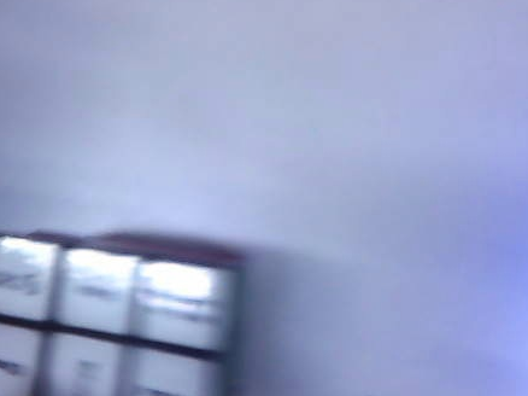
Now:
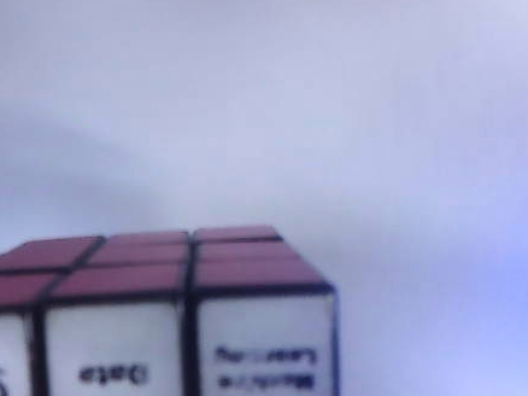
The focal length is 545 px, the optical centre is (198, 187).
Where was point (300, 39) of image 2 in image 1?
out of view
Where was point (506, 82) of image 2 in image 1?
out of view
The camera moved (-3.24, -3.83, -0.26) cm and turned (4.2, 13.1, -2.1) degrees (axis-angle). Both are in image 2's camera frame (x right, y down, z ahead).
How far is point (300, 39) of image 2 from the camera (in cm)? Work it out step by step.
In image 1: out of view, so can't triangulate
Depth by eye ≈ 19.0 cm
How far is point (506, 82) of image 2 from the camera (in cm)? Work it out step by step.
In image 1: out of view, so can't triangulate
Depth by eye ≈ 19.0 cm
